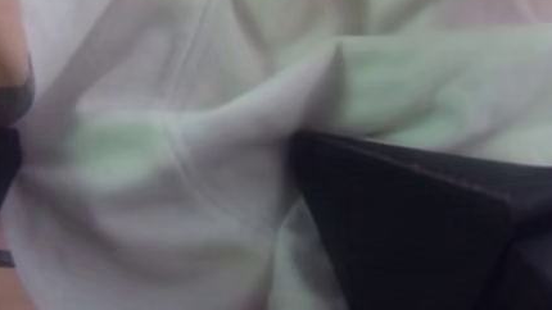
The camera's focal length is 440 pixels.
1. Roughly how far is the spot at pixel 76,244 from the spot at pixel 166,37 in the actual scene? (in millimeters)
~56mm
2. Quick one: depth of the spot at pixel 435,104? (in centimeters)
~11.3cm
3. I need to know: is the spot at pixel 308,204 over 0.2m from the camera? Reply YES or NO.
NO
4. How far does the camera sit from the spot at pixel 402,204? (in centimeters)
~7.5cm
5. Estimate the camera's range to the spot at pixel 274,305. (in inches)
~4.3in
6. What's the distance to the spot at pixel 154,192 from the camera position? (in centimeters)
~10.0cm
